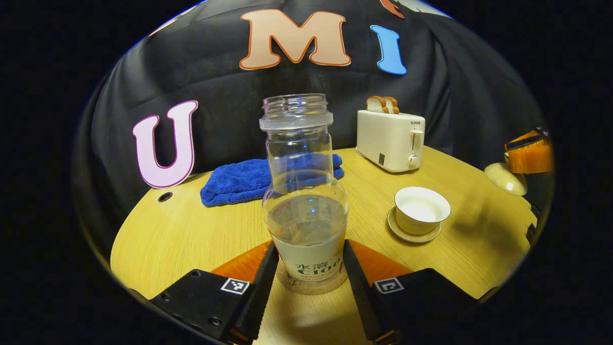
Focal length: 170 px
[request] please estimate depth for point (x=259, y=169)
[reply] In camera coordinates, point (x=259, y=169) has a depth of 37.4 centimetres.
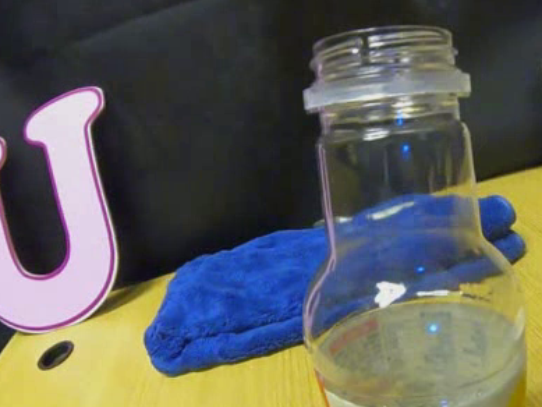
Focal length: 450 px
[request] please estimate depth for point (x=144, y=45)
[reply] In camera coordinates, point (x=144, y=45) has a depth of 44.5 centimetres.
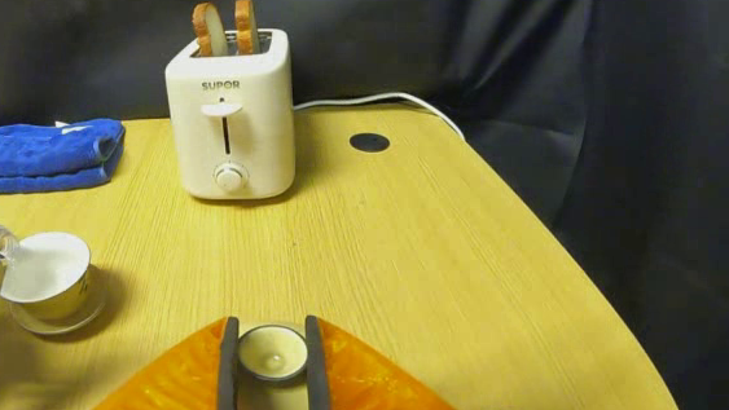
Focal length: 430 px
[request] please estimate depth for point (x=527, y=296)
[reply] In camera coordinates, point (x=527, y=296) has a depth of 32.9 centimetres.
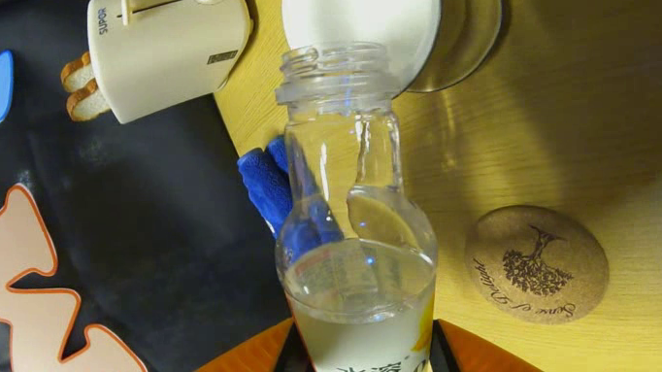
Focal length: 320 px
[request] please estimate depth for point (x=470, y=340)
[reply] In camera coordinates, point (x=470, y=340) has a depth of 10.0 centimetres.
